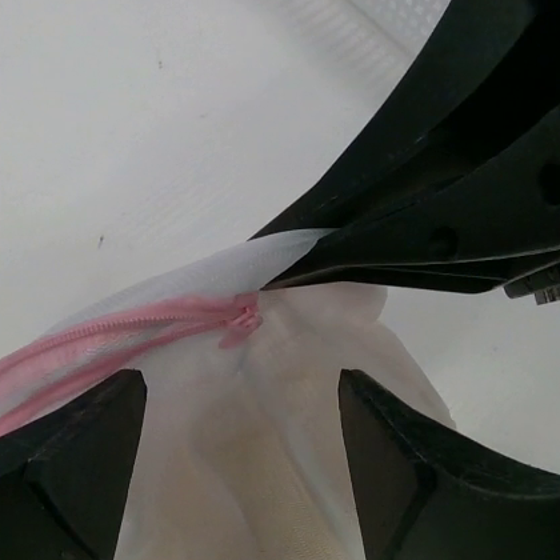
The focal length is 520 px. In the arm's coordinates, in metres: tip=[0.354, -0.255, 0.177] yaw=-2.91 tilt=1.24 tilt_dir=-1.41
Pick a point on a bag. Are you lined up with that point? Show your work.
Bag: at (240, 539)
Spot straight below the gripper: (198, 443)
Offset right in the picture ≈ 0.026 m
Offset up in the picture ≈ -0.051 m
Picture right, in the arm's axes = (cos(yaw), sin(yaw)) = (cos(-2.91), sin(-2.91)) = (-0.973, -0.230)
Picture up, in the arm's axes = (-sin(yaw), cos(yaw)) = (0.230, -0.973)
Move = offset right × picture right + offset up × picture up = 0.026 × (-0.973, -0.230) + (-0.051) × (0.230, -0.973) = (-0.037, 0.044) m
Target = tip + move = (0.354, -0.255) + (-0.037, 0.044) = (0.317, -0.211) m
Distance to move = √((-0.037)² + 0.044²) = 0.057 m
Lined up (within 0.02 m)? 0.057 ≥ 0.02, so no
